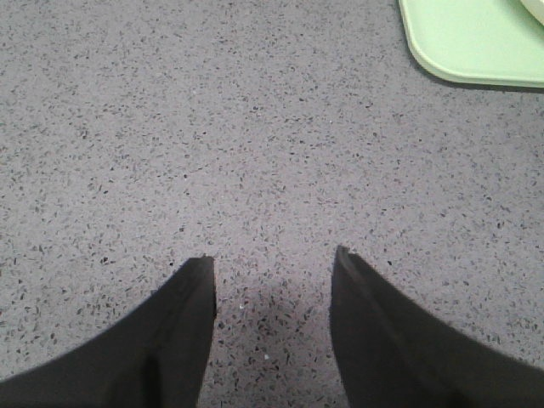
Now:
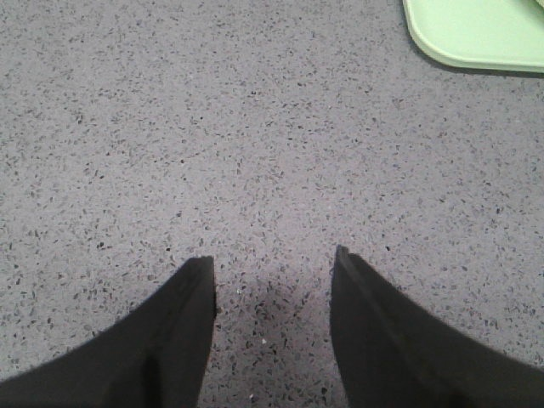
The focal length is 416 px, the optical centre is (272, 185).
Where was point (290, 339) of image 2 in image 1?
[292, 355]
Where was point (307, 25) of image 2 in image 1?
[308, 41]
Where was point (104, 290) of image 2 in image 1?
[108, 305]
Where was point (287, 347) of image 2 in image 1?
[290, 362]
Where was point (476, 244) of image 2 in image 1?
[477, 259]
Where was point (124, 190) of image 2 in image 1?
[128, 205]
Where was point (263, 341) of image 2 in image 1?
[266, 356]
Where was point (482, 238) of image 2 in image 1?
[483, 253]
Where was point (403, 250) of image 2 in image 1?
[404, 264]
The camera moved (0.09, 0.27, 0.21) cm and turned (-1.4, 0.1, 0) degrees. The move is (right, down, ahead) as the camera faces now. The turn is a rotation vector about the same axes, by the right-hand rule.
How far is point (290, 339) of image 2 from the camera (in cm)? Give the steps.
Match in image 1: (292, 355)
Lens distortion: small
Without the rotation = (292, 355) rotated by (1.4, -0.1, 0) degrees = (291, 343)
Disparity in y = 343 - 339 = 4 px, too small to triangulate
Estimated depth ≈ 19.8 cm
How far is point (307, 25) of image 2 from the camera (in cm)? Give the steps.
Match in image 1: (308, 41)
Lens distortion: small
Without the rotation = (308, 41) rotated by (1.4, -0.1, 0) degrees = (308, 30)
Disparity in y = 30 - 25 = 5 px, too small to triangulate
Estimated depth ≈ 29.7 cm
